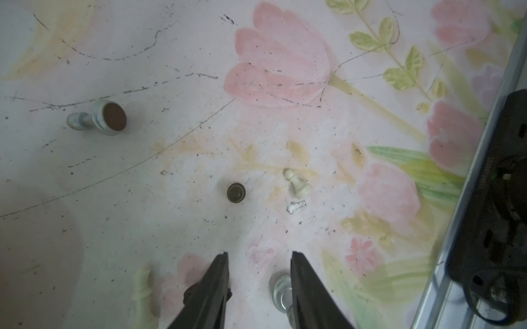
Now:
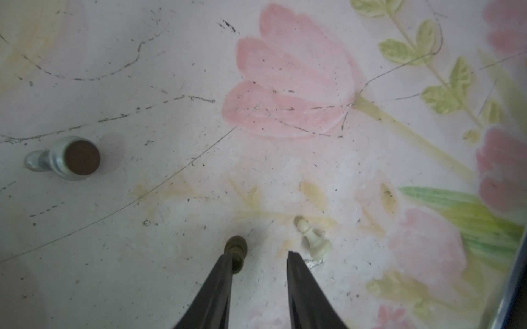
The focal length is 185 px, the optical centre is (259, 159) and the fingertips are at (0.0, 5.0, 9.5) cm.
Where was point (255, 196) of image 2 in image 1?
[251, 152]
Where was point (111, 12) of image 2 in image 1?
[133, 6]
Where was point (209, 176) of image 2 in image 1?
[214, 137]
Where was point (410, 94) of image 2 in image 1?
[374, 74]
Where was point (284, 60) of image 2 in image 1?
[273, 46]
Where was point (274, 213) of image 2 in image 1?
[267, 166]
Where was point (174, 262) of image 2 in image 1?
[186, 204]
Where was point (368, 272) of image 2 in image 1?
[342, 212]
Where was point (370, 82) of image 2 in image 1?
[342, 64]
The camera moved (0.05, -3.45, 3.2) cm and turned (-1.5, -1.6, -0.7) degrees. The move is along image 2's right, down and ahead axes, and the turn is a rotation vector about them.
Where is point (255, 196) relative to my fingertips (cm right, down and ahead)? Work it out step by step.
Match in image 1: (251, 152)
Lens distortion: small
Without the rotation = (251, 152) rotated by (1.5, 1.6, 0.7) degrees = (256, 147)
Shift in y = 147 − 196 = -49 px
Pixels from centre = 147 − 159 = -12 px
Depth = (focal length × move down − pixels from centre × move ahead) ÷ shift = (185 × (-3.45) − (-12) × 3.2) ÷ (-49) = (-638.25 − (-38.4)) ÷ (-49) = -599.85 ÷ (-49) = 12.2 cm
Right of the camera ≈ -0.3 cm
Down from the camera ≈ 2.2 cm
From the fingertips = (right, down, depth) − fingertips = (-0.3, 2.2, 12.2) − (0.0, 5.0, 9.5) = (-0.3, -2.8, 2.7) cm
Between the fingers? no
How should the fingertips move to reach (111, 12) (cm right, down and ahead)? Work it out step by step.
Match in image 1: (133, 6)
Lens distortion: small
Without the rotation = (133, 6) rotated by (1.5, 1.6, 0.7) degrees = (140, -1)
Shift in x = 140 − 111 = 29 px
Pixels from centre = 140 − 259 = -119 px
Depth = (focal length × move right − pixels from centre × move ahead) ÷ shift = (185 × 0.05 − (-119) × 3.2) ÷ 29 = (9.25 − (-380.8)) ÷ 29 = 390.05 ÷ 29 = 13.5 cm
Right of the camera ≈ -10.9 cm
Down from the camera ≈ -10.2 cm
From the fingertips = (right, down, depth) − fingertips = (-10.9, -10.2, 13.5) − (0.0, 5.0, 9.5) = (-10.9, -15.2, 4.0) cm
Between the fingers? no
